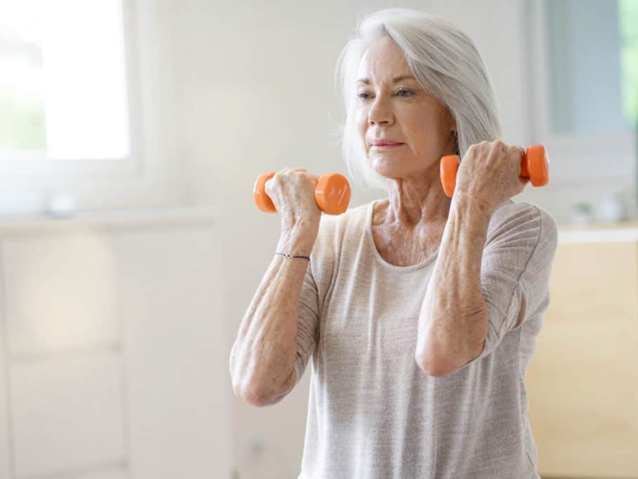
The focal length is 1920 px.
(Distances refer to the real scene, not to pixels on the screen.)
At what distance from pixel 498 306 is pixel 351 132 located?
30.9 inches

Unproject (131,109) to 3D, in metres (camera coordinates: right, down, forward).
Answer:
(-0.60, -0.42, 6.18)

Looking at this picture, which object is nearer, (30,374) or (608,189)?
(30,374)

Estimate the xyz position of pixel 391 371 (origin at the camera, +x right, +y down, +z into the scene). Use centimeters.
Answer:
(11, 21, 300)

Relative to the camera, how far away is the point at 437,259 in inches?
116

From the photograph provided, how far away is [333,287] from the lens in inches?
127

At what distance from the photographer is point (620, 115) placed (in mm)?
7608

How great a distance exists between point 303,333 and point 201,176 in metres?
3.27

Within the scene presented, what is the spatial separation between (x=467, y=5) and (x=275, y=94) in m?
1.01

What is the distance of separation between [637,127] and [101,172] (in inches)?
86.3

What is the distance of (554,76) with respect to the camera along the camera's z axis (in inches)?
302

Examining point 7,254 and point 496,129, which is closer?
point 496,129

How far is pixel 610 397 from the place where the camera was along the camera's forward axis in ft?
21.7

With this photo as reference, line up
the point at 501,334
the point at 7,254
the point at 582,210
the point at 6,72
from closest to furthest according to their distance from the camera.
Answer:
1. the point at 501,334
2. the point at 7,254
3. the point at 6,72
4. the point at 582,210

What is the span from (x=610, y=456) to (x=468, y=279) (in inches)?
160

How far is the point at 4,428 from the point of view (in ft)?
15.8

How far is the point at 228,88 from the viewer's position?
637 centimetres

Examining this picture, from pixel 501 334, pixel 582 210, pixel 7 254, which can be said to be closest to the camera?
pixel 501 334

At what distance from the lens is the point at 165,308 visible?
17.8ft

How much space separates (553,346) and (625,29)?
4.91 ft

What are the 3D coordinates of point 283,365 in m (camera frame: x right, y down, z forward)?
(-0.06, 0.19, 2.99)

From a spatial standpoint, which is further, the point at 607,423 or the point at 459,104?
the point at 607,423

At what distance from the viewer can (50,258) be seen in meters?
5.00
